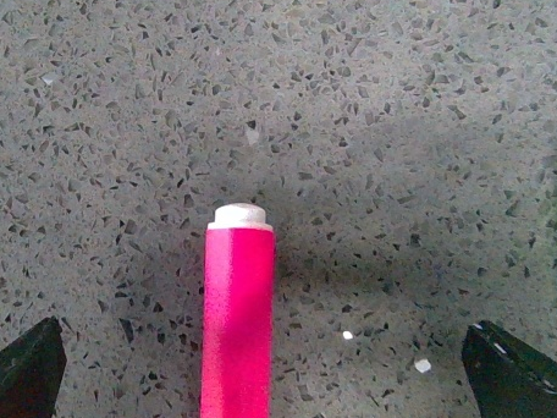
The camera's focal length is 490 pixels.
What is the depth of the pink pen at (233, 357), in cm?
10.4
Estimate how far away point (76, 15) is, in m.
0.12
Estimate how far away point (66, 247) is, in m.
0.12
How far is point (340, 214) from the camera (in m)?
0.12
